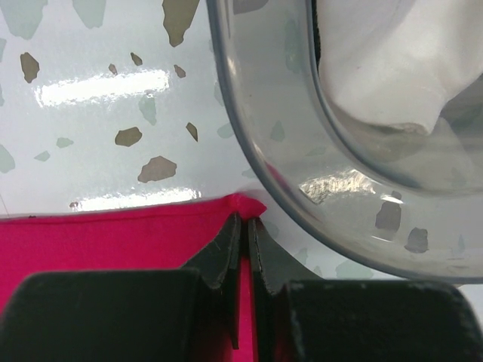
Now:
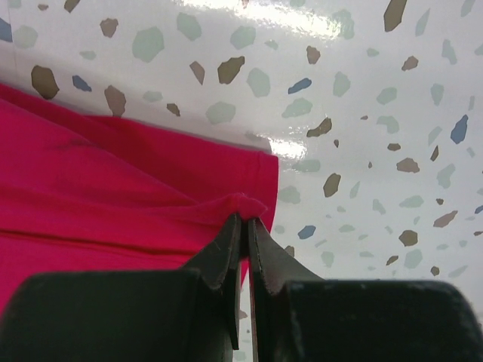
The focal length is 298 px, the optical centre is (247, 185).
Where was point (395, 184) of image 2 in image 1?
out of view
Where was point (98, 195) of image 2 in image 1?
out of view
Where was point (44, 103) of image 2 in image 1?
out of view
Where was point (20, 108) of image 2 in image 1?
out of view
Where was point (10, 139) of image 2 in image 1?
out of view
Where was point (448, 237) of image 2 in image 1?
out of view
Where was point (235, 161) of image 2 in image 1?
out of view
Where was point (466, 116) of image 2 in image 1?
out of view
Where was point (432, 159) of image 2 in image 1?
out of view
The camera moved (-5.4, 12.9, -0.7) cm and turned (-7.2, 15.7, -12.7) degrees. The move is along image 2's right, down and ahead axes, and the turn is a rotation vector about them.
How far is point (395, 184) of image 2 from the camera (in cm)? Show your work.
Match in image 1: out of view, so can't triangulate
Depth by eye ≈ 23.6 cm
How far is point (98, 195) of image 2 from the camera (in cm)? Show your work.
Match in image 1: out of view, so can't triangulate
Depth by eye ≈ 18.4 cm
